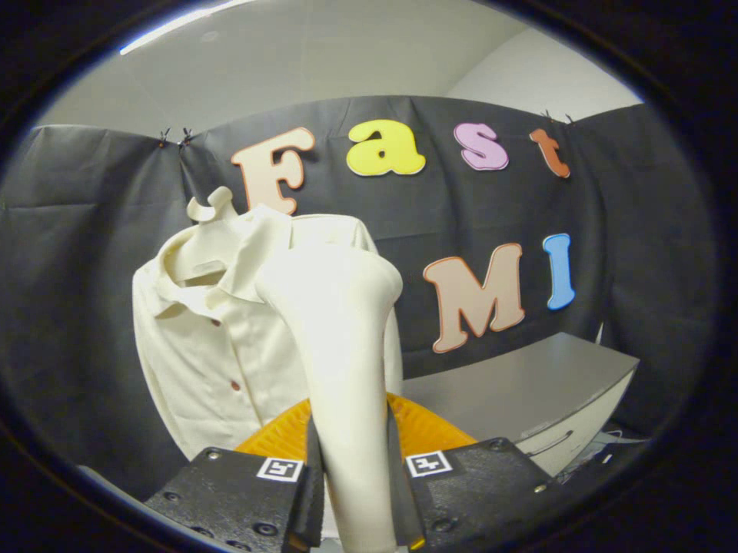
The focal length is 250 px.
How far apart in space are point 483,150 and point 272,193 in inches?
28.17

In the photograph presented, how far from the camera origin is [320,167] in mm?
660

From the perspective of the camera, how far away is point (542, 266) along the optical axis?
0.699 m

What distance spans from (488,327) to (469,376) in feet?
0.871

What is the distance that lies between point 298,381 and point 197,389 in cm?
16.5

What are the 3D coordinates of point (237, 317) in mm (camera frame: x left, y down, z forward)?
(159, 57, 268)

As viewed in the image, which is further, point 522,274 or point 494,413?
point 522,274

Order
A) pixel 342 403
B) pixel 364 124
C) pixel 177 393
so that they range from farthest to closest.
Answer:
pixel 364 124 > pixel 177 393 > pixel 342 403

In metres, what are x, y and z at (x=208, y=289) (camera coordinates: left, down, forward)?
(0.201, 0.018, 0.264)

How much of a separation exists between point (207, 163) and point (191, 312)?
71.9 cm

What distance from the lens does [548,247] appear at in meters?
0.692

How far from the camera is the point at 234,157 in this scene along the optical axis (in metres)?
0.644

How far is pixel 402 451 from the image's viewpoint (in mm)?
72

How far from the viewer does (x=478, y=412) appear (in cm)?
35.1

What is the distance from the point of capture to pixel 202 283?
280 mm

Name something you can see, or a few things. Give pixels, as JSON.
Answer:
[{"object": "garment steamer", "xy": [341, 360]}, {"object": "hanger", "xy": [213, 208]}]

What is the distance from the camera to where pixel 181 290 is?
0.252 meters

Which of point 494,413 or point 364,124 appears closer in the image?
point 494,413
